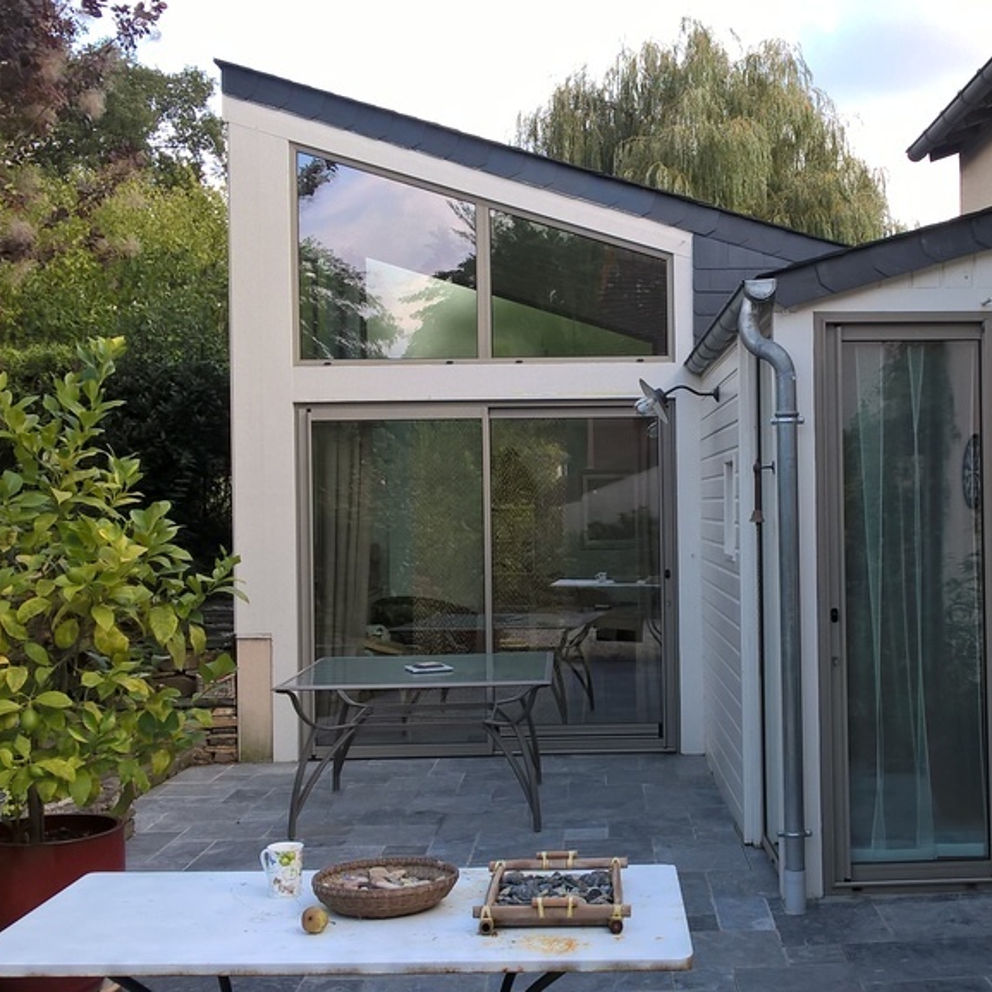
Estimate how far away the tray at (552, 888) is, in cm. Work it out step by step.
Edge pixels: (475, 911), (629, 910)
Real size ~ 31.8 cm
Size in pixels = sqrt((629 - 475)**2 + (911 - 910)**2) = 154 px
Focal length ~ 1400 px
Depth = focal length * real size / size in pixels = 1400 * 31.8 / 154 = 289.1 cm
